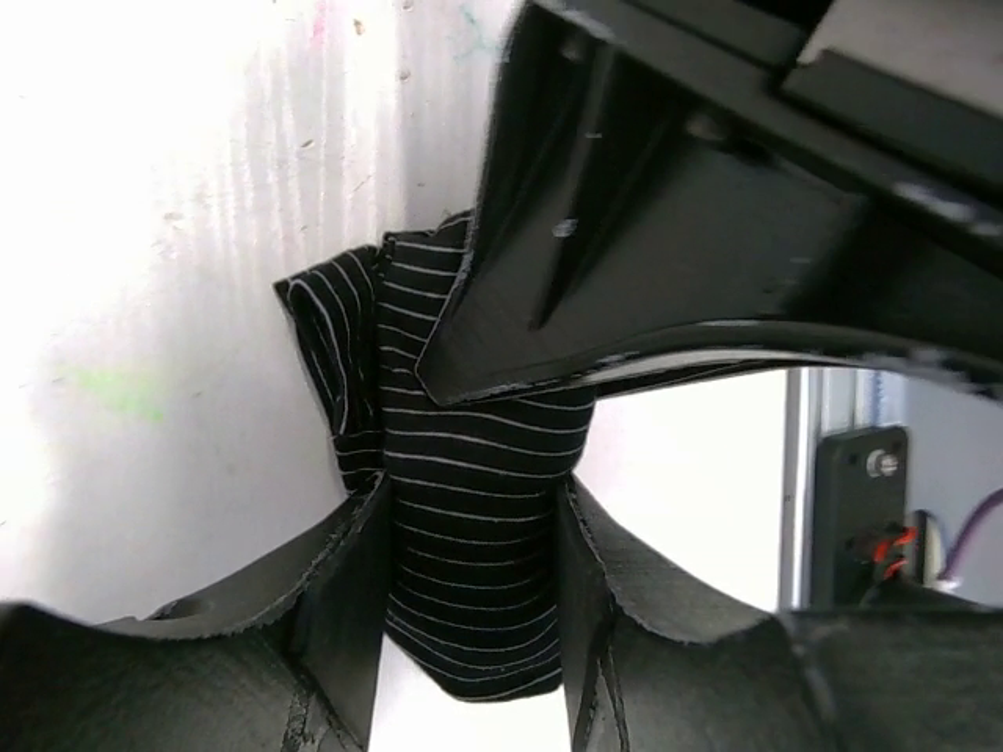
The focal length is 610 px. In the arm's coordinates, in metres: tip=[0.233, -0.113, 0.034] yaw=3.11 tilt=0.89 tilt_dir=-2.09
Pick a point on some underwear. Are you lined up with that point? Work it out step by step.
Underwear: pixel (478, 473)
Going straight down, the gripper lands at: (478, 481)
Error right in the picture ≈ -0.007 m
Error up in the picture ≈ 0.006 m
Picture right, in the arm's axes = (cos(yaw), sin(yaw)) = (cos(3.11), sin(3.11)) = (-1.000, 0.032)
Picture up, in the arm's axes = (-sin(yaw), cos(yaw)) = (-0.032, -1.000)
Move = error right × picture right + error up × picture up = -0.007 × (-1.000, 0.032) + 0.006 × (-0.032, -1.000) = (0.007, -0.006) m
Goal = tip + move = (0.233, -0.113) + (0.007, -0.006) = (0.240, -0.119) m
Distance to move = √(0.007² + (-0.006)²) = 0.009 m
Lined up (within 0.02 m)? 0.009 < 0.02, so yes
